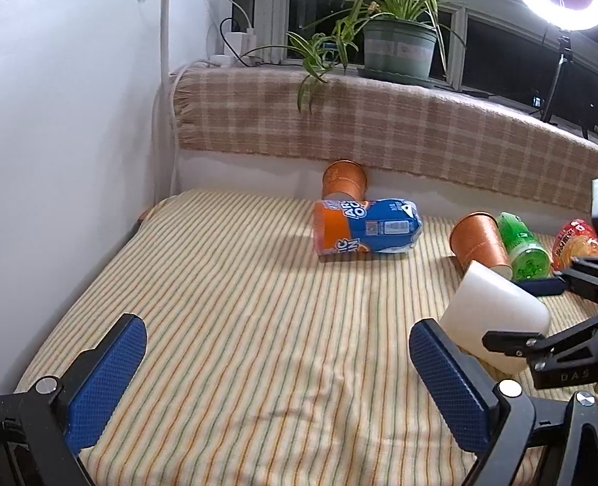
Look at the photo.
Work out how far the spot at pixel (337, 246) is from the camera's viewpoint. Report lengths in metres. 0.346 metres
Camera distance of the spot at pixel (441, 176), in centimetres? 45.5 centimetres
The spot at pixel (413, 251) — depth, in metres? 0.392 metres
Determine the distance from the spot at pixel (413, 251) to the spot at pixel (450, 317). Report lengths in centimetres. 16.8 centimetres
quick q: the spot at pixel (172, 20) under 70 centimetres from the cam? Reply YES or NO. YES
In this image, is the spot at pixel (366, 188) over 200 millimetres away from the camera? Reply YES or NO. YES
